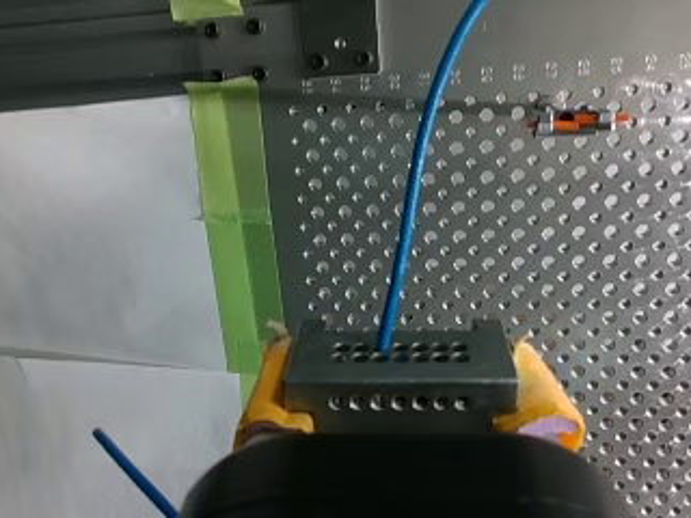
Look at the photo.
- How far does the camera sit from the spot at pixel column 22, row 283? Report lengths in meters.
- That's 0.538 m.
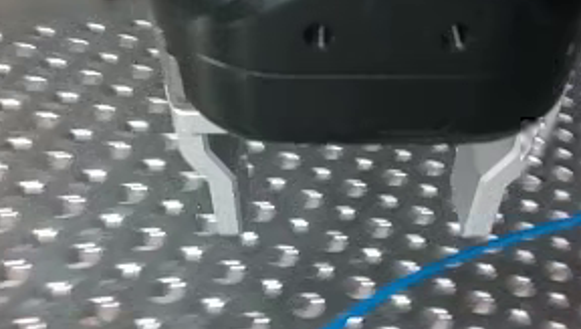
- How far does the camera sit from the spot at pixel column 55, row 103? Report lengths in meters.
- That's 0.229 m.
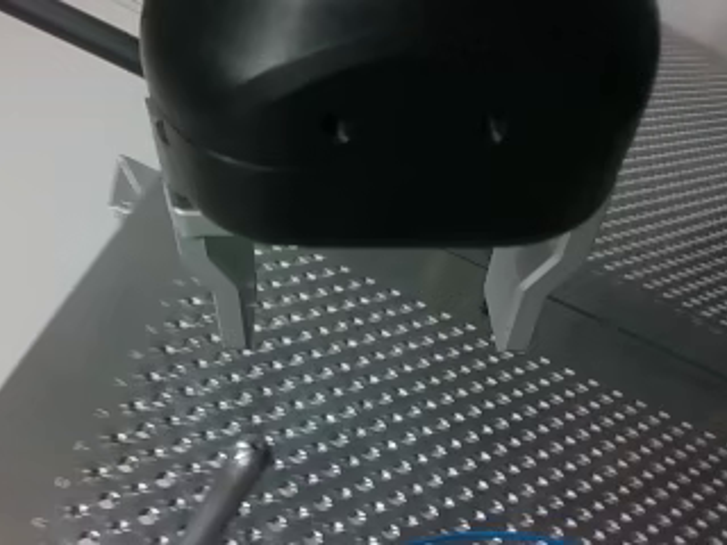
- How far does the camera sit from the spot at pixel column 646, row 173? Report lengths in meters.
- That's 0.751 m.
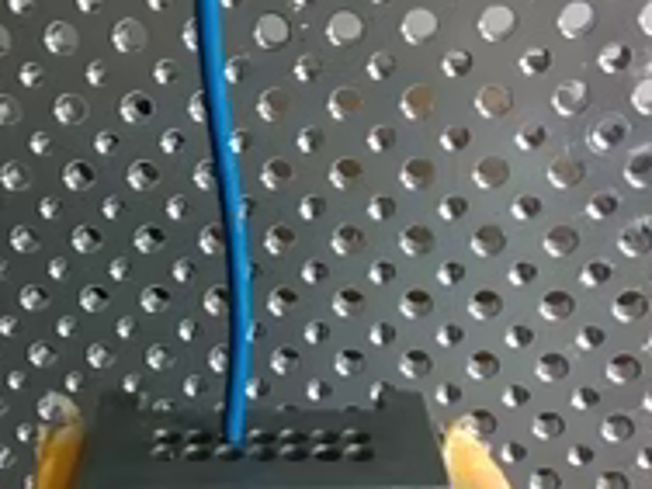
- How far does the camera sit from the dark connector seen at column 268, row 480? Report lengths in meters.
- That's 0.112 m.
